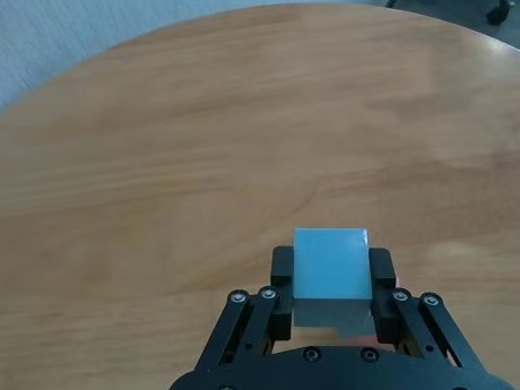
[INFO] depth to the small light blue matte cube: 16.6 centimeters
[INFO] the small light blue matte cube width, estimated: 2.8 centimeters
